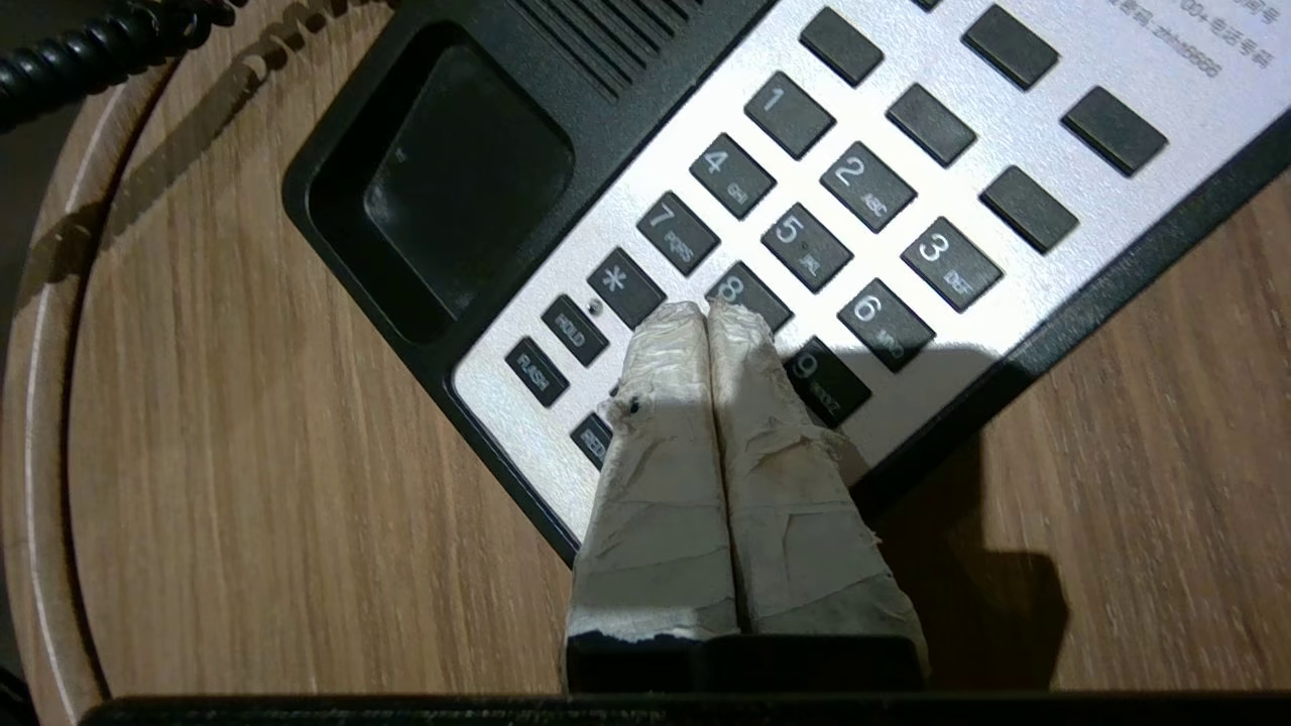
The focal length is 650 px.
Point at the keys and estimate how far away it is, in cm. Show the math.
Location: (808, 243)
Endpoints: (778, 219), (833, 274)
Size in the image = √((833 - 778)² + (274 - 219)²) = 78 px
Real size ≈ 1.4 cm
Distance from the camera = focal length × real size / size in the image = 650 × 1.4 / 78 = 11.7 cm
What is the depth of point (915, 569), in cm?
15.0
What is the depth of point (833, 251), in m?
0.119
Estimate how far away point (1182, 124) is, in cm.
10.2
